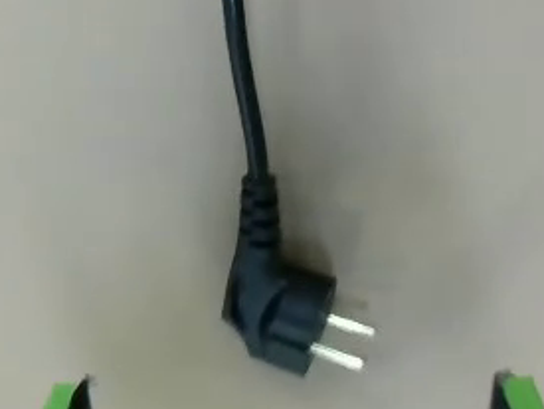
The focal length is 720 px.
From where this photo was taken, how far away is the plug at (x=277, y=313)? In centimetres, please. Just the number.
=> 23.1
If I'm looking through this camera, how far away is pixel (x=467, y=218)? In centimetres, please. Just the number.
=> 25.5
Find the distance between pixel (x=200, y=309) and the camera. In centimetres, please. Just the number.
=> 26.1
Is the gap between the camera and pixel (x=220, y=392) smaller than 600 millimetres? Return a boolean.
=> True
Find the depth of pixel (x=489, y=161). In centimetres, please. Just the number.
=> 25.2
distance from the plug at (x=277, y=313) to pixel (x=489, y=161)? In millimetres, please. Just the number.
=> 95
